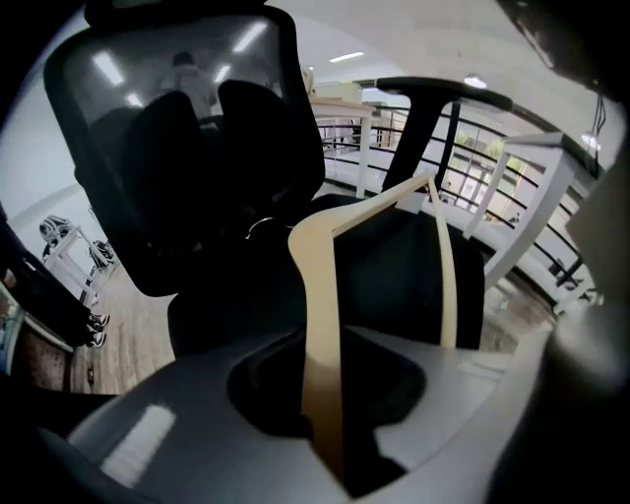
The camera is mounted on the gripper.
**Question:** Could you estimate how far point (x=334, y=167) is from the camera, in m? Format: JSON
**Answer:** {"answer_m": 1.59}

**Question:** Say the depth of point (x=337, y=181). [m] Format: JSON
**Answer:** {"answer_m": 1.50}

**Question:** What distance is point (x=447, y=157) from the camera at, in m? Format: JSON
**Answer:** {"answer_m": 0.77}

